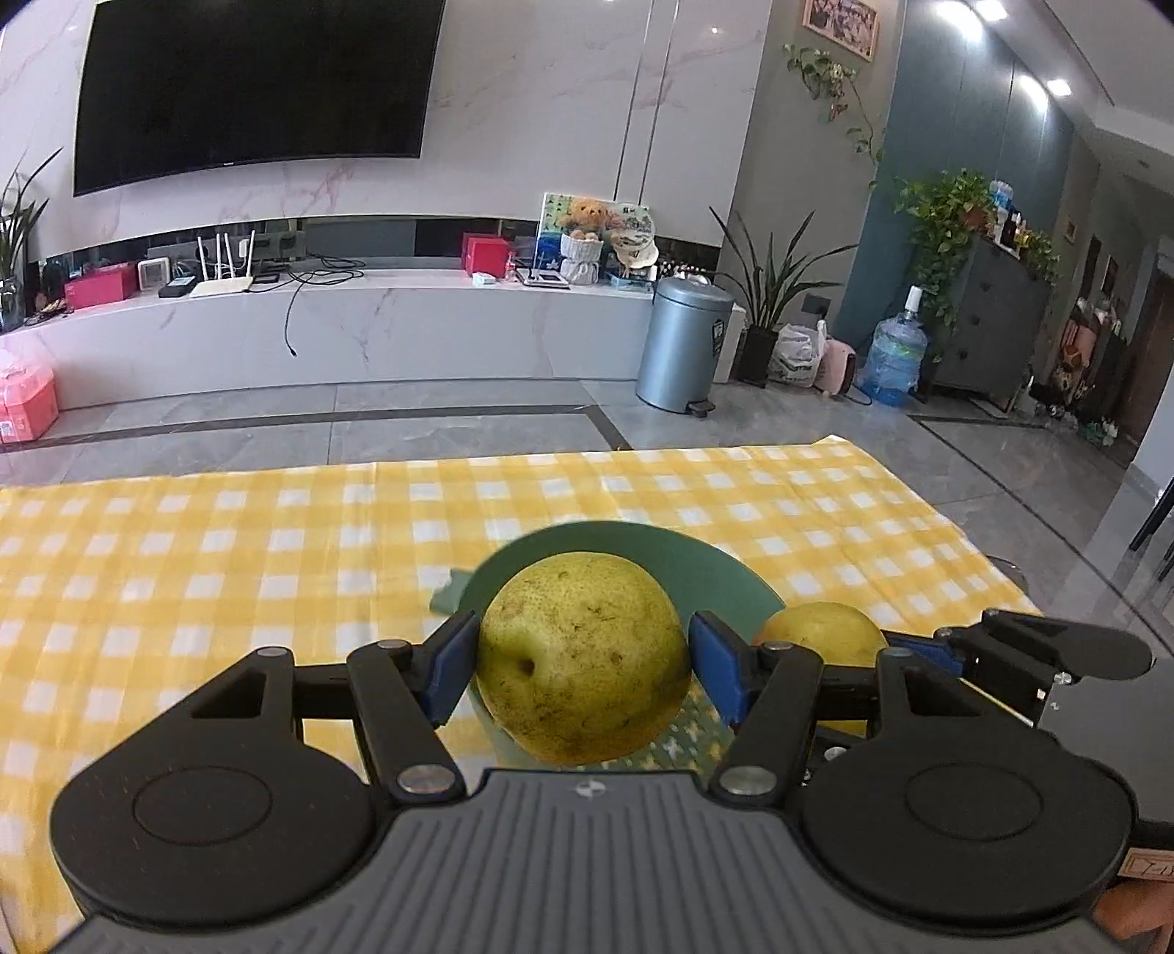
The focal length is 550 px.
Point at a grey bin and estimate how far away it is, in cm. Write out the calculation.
Pixel: (683, 346)
Edge pixels: (646, 337), (721, 351)
Span in the image = √((721 − 646)² + (351 − 337)²) = 76 px
Physical span ≈ 24.3 cm
Depth = focal length × physical span ÷ span in the image = 550 × 24.3 ÷ 76 = 175.9 cm
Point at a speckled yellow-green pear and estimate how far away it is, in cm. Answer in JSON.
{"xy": [580, 654], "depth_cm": 11.9}
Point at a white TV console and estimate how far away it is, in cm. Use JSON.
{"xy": [367, 323], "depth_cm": 146.6}
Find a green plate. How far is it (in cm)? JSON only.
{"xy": [705, 573], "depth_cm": 35.3}
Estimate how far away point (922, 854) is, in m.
0.04
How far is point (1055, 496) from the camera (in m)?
1.92
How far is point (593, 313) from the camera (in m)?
1.70
